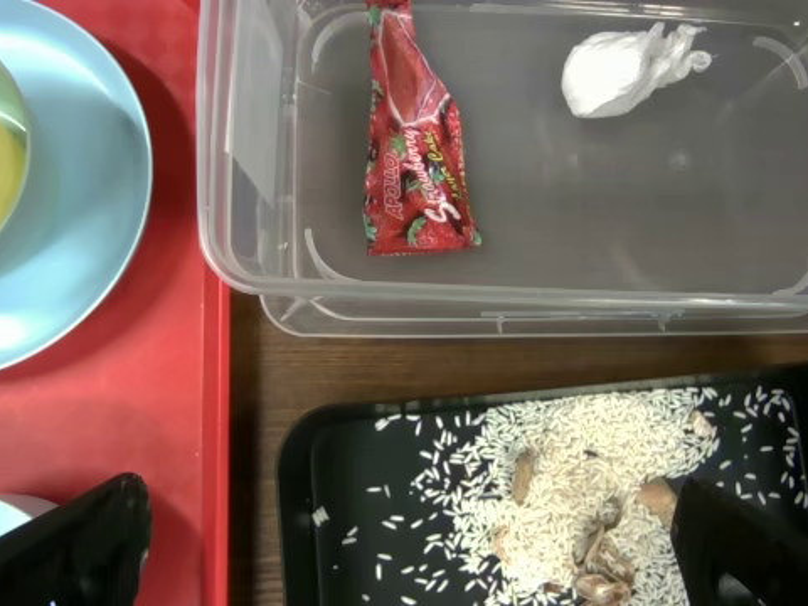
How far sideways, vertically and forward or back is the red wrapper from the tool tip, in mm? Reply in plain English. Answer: I can touch the red wrapper with my fingertips by moving 3 millimeters to the right, 25 millimeters up and 201 millimeters forward.
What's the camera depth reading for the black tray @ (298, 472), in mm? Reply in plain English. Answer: The black tray sits 254 millimeters from the camera.
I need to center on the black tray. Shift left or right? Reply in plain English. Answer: Aligning the TCP with the black tray requires a shift to the left.
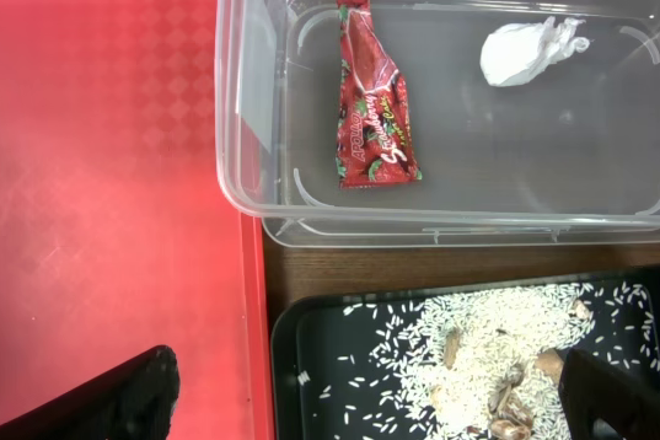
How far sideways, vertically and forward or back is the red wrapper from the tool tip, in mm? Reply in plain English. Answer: I can touch the red wrapper with my fingertips by moving 1 millimeter to the right, 26 millimeters up and 202 millimeters forward.
